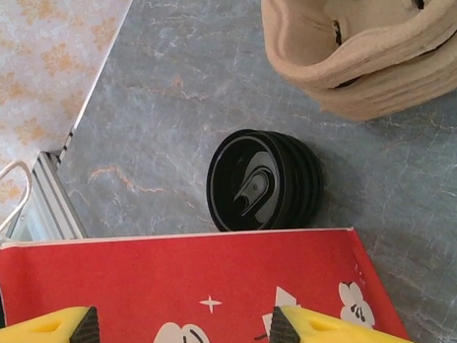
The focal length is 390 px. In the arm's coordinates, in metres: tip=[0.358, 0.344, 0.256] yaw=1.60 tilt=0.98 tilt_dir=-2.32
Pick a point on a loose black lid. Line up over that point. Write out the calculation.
Loose black lid: at (262, 180)
Spot straight below the gripper: (441, 275)
Offset right in the picture ~ -0.106 m
Offset up in the picture ~ 0.071 m
Picture right, in the arm's axes = (cos(yaw), sin(yaw)) = (cos(1.60), sin(1.60)) = (-0.029, 1.000)
Picture up, in the arm's axes = (-sin(yaw), cos(yaw)) = (-1.000, -0.029)
Move = offset right * picture right + offset up * picture up = -0.106 * (-0.029, 1.000) + 0.071 * (-1.000, -0.029) = (-0.068, -0.108) m
Target = tip + move = (0.358, 0.344) + (-0.068, -0.108) = (0.290, 0.236) m
Length of the move = sqrt((-0.068)**2 + (-0.108)**2) = 0.128 m
Lined up before the move (within 0.02 m)? 0.128 >= 0.02, so no
